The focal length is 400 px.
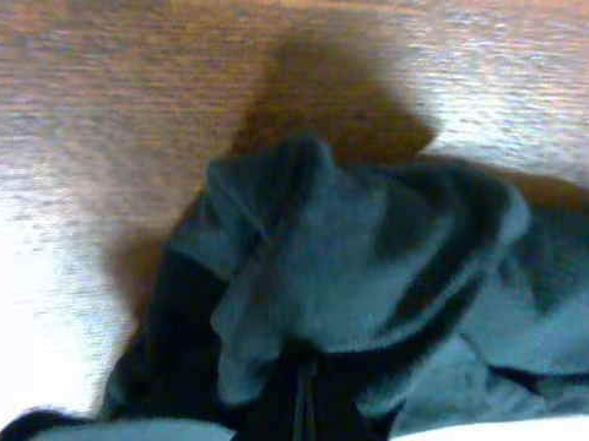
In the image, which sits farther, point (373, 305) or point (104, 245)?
point (104, 245)

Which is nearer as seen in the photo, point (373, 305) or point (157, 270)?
point (373, 305)

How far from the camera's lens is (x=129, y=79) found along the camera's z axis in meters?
0.090

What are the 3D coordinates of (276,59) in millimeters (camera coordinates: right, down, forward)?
(-4, -37, 92)

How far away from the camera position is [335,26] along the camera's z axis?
91 millimetres

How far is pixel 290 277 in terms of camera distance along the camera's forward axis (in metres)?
0.082

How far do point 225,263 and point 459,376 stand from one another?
9.7 centimetres

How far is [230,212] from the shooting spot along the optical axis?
0.093m

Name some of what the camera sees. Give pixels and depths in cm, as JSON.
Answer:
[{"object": "black T-shirt", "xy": [383, 270], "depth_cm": 8.5}]

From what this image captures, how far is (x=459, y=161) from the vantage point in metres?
0.116

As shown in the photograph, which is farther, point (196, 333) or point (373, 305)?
point (196, 333)

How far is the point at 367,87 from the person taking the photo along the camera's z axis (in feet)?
0.327

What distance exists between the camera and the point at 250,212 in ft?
0.285

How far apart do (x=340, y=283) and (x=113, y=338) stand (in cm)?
8.6

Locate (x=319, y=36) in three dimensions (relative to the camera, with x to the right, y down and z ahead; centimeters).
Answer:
(0.6, -4.2, 9.1)

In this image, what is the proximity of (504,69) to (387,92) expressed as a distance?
33mm

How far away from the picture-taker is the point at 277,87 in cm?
9.6

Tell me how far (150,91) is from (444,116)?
76mm
